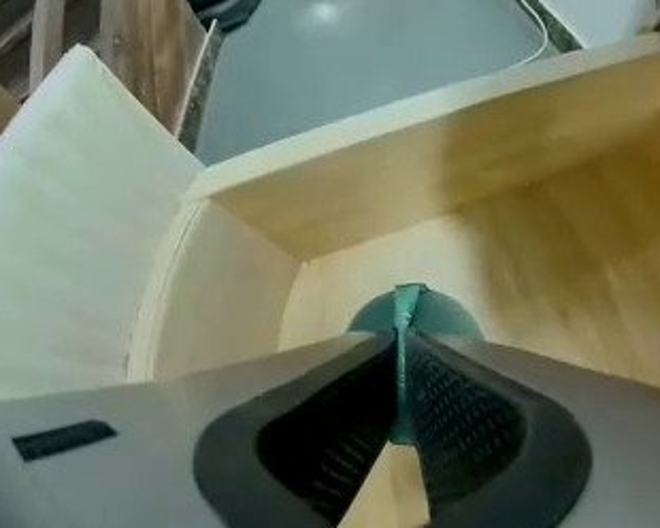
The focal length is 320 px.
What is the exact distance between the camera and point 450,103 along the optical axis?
0.387 ft

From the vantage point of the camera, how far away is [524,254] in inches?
7.12

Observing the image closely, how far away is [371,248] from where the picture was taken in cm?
22.1

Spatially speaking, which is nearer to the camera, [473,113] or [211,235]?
[473,113]

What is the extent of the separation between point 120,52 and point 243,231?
0.979 m

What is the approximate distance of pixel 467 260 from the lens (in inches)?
7.67

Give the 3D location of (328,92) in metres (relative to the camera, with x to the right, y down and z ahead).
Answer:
(-0.023, -0.575, 1.001)

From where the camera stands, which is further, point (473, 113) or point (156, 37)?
point (156, 37)

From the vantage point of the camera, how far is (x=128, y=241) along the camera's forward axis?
0.130 m

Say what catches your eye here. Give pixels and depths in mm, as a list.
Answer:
- open wooden drawer (639,243): 150 mm

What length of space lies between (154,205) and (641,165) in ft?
0.983

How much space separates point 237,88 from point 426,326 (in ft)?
4.273

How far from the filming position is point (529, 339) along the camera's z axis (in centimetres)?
17.1

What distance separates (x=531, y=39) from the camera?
2.605 ft

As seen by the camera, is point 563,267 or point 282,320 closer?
point 563,267

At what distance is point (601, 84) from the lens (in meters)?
0.105

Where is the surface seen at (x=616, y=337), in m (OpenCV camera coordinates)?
(0.165, 0.055, 0.150)

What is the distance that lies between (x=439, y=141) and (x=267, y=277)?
129 millimetres
